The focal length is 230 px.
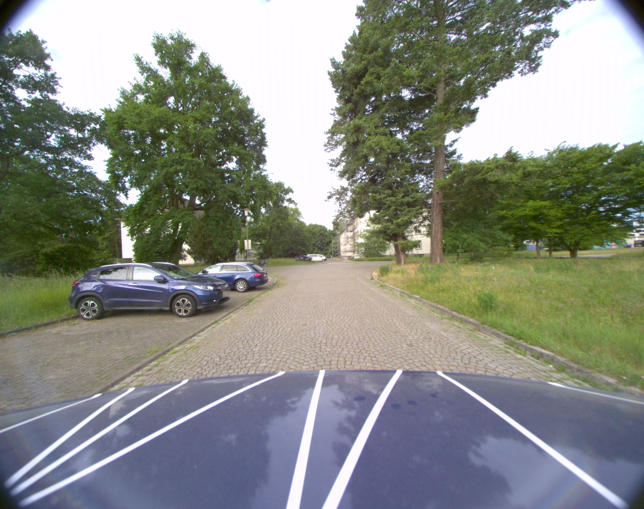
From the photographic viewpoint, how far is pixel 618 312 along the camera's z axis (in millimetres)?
4712

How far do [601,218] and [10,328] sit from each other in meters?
41.4

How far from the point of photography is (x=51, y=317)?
6554 mm

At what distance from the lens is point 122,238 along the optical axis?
176ft

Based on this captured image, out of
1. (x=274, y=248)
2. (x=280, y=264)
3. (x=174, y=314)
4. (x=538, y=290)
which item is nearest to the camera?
(x=174, y=314)

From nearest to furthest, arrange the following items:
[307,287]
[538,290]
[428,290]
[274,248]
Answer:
[538,290], [428,290], [307,287], [274,248]

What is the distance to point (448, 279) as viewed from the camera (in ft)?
33.0

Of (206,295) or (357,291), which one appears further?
(357,291)

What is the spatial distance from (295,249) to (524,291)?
240 feet

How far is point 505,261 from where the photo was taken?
20.4 m

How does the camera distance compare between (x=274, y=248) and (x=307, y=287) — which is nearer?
(x=307, y=287)

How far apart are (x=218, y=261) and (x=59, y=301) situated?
138 feet

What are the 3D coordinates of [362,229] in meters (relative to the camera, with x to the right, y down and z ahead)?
(10.09, -6.12, 55.60)

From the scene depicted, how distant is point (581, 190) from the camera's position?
22.6 m

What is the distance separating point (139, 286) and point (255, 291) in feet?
19.2

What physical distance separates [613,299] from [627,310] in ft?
4.10

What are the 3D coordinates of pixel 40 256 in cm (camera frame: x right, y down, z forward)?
(-2809, 21, 2292)

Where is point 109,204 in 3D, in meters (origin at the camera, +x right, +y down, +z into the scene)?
(-14.88, -3.51, 16.11)

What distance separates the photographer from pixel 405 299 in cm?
876

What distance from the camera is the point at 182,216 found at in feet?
76.3

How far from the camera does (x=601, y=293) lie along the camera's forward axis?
19.6 feet

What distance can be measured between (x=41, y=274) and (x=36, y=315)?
27742 millimetres

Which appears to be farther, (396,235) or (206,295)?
(396,235)
